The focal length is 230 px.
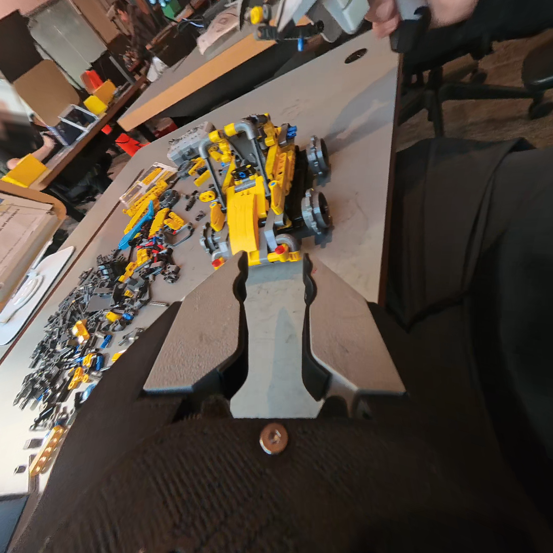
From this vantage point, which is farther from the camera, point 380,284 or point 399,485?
point 380,284

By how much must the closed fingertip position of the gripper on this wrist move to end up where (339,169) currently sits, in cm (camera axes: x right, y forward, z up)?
(6.7, 9.4, 9.9)

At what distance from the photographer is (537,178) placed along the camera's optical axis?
22.5 cm

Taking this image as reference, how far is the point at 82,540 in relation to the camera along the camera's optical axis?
3.8cm

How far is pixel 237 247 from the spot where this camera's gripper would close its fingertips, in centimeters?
5.7

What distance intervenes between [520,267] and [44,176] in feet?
6.730

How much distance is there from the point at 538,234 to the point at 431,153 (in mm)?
214

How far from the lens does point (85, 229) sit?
1.862 ft

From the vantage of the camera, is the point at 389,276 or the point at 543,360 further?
the point at 389,276

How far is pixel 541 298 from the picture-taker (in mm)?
133

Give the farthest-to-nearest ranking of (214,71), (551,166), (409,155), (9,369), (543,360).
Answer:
(214,71) > (9,369) > (409,155) > (551,166) > (543,360)

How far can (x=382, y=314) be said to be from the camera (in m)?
0.087

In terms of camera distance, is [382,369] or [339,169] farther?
[339,169]

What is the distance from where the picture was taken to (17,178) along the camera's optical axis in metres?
1.436

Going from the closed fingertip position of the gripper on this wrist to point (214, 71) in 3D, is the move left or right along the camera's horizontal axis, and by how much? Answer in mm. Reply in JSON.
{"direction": "left", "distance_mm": 134}

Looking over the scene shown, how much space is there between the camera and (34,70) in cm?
133.6

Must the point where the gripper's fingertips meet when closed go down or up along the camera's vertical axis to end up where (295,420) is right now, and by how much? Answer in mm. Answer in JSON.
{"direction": "down", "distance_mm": 48}

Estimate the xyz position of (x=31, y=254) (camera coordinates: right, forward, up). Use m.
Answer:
(-0.443, 0.420, 0.040)

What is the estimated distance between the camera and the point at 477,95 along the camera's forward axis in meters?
0.926

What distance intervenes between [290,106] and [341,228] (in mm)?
296

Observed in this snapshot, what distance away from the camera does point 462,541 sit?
0.038 meters

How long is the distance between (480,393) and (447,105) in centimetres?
151.2

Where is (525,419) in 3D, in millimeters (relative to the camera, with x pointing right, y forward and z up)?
(145, 135, -83)

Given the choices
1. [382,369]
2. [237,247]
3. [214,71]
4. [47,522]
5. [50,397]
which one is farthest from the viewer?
[214,71]

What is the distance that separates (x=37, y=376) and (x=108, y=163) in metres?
2.482

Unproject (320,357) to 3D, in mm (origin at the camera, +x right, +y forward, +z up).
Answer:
(13, 71, -25)

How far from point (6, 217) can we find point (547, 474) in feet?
2.488
